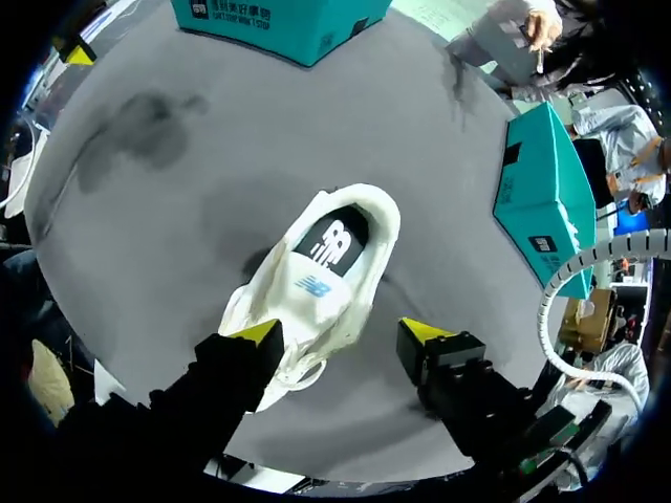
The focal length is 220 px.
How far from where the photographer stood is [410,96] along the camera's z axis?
308 millimetres

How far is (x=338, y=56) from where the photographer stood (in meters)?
0.28

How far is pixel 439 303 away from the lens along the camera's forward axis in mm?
302

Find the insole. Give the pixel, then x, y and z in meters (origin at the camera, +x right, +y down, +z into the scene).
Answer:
[333, 241], at (-0.006, 0.000, 0.221)

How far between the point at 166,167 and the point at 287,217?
0.19 m

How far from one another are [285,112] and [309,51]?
0.11 metres

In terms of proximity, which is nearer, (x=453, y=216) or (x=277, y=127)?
(x=277, y=127)

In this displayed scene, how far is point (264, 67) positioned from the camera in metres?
0.25

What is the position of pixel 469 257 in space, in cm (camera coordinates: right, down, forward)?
(21.0, 2.6, 31.9)

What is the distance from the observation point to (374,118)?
0.29 meters

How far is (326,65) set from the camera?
0.906 ft

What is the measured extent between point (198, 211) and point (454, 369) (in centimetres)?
28.4

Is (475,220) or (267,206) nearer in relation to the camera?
(267,206)

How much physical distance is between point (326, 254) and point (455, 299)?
230mm

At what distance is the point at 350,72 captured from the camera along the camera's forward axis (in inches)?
11.21

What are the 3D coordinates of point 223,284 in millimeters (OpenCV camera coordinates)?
(-138, 51, 234)

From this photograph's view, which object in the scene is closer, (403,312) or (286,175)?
(286,175)

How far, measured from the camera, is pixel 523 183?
0.926ft
